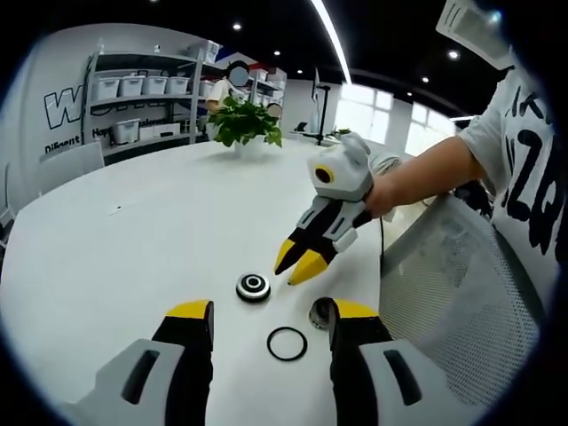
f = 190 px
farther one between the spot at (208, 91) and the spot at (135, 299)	the spot at (208, 91)
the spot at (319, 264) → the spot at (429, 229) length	233 millimeters
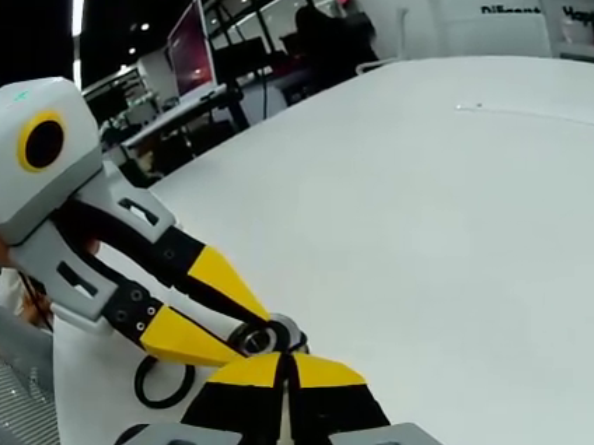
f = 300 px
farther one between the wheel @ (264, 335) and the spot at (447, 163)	the spot at (447, 163)
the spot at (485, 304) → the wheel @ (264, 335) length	113 millimeters
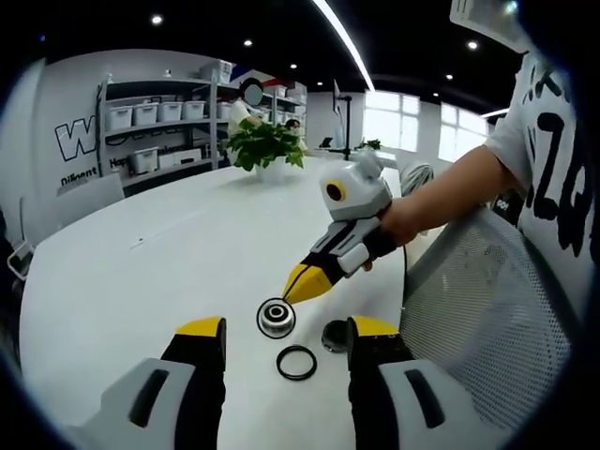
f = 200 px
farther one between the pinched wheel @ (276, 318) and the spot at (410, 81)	the spot at (410, 81)
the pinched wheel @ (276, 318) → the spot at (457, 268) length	272 millimeters
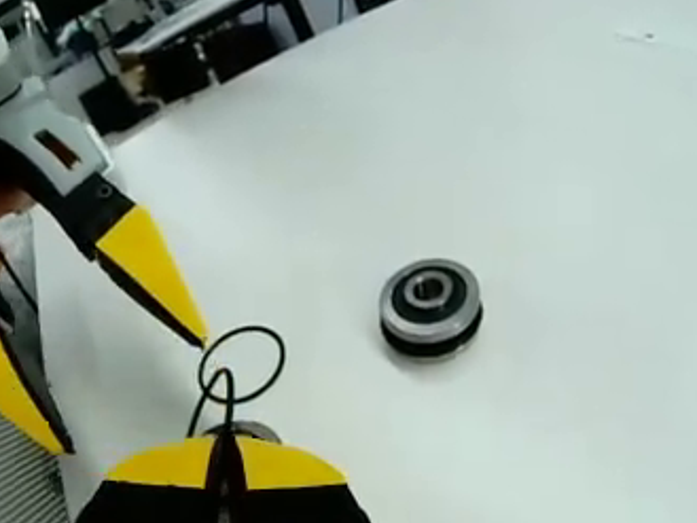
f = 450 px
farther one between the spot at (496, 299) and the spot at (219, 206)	the spot at (219, 206)
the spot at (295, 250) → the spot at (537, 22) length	412 millimeters
